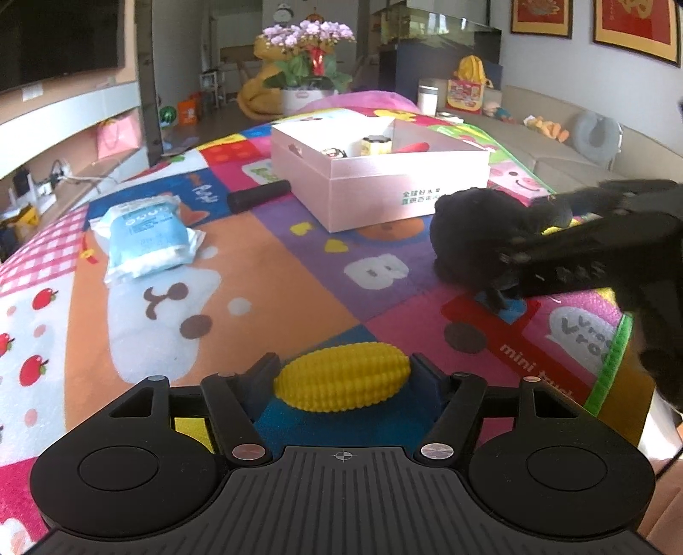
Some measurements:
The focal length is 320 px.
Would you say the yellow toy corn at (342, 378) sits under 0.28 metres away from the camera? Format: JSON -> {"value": true}
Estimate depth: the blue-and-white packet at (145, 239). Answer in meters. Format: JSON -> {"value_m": 0.21}
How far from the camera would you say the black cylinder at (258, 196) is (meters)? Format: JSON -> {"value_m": 0.32}
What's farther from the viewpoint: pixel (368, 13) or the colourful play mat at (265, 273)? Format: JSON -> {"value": "pixel (368, 13)"}
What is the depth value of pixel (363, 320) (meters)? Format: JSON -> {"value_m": 0.20}
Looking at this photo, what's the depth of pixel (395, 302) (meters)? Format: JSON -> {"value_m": 0.21}
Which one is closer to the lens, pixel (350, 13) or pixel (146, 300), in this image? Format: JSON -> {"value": "pixel (146, 300)"}
